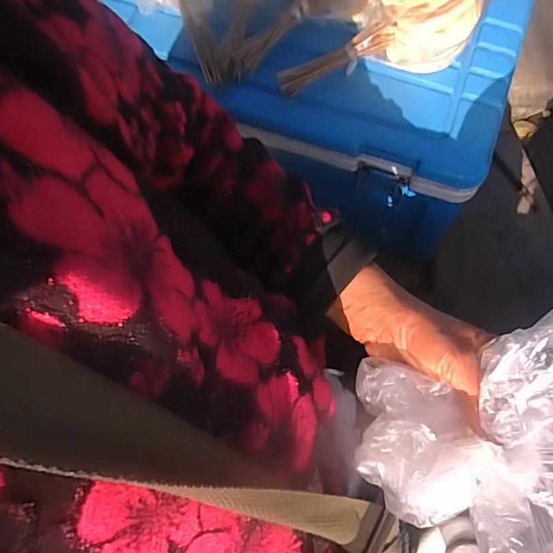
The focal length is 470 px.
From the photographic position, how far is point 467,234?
0.982 meters

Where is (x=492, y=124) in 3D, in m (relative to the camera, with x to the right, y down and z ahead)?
(0.284, -0.197, 0.585)

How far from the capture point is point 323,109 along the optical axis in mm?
616

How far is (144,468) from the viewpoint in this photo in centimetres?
16.4

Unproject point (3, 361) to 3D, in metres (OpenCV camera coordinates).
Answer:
(-0.076, 0.025, 0.148)

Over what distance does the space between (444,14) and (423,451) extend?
502 mm

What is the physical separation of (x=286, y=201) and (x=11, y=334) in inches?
8.63

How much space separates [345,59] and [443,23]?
4.98 inches

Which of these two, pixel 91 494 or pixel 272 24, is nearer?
pixel 91 494

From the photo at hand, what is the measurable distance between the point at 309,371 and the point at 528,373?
125 millimetres

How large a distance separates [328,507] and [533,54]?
130.5cm

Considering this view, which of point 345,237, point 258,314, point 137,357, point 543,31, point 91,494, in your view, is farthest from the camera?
point 543,31

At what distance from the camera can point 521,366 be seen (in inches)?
9.85

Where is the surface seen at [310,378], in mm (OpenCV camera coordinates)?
(21, 58, 264)

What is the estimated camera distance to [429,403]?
0.284 metres

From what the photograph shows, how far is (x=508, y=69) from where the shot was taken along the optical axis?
602mm

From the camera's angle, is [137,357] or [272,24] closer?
[137,357]

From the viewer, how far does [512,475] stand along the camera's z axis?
0.239 meters

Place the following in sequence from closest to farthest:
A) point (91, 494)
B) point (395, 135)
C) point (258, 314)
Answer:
point (91, 494)
point (258, 314)
point (395, 135)

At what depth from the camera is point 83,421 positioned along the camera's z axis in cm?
15.8

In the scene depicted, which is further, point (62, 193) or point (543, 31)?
point (543, 31)

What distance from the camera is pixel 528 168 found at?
1.016 meters
